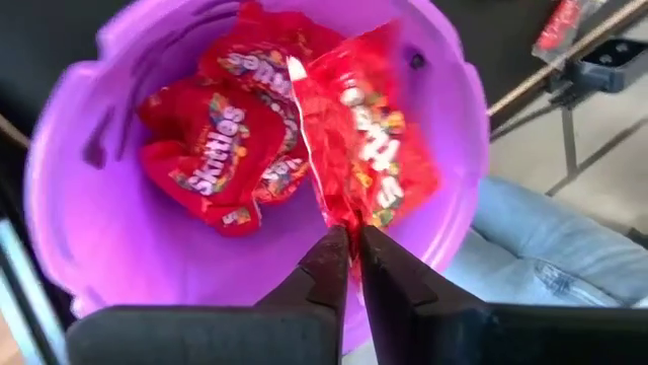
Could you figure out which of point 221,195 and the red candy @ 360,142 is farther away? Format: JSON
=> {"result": "point 221,195"}
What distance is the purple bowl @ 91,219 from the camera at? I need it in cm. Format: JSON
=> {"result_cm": 12.8}
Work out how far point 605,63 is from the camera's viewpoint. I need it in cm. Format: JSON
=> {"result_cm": 29.9}
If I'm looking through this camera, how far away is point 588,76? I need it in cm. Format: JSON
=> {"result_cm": 30.8}
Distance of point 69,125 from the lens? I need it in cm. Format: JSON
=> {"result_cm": 9.7}
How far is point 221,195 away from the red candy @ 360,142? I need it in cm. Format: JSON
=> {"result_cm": 11.8}
